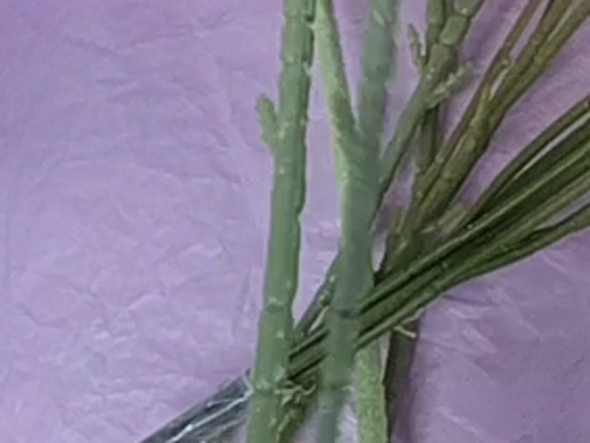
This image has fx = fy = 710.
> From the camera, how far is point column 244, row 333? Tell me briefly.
It's 19 centimeters away.
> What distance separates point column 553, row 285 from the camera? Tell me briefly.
Depth: 16 centimeters.
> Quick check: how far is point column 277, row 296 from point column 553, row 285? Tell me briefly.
The distance is about 7 centimeters.
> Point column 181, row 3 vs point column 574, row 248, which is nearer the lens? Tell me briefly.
That's point column 574, row 248.
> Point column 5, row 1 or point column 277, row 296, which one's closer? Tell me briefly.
Closer: point column 277, row 296
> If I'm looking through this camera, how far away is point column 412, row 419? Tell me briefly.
Looks like 16 centimeters.
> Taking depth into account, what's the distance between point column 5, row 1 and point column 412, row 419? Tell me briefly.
I'd say 23 centimeters.
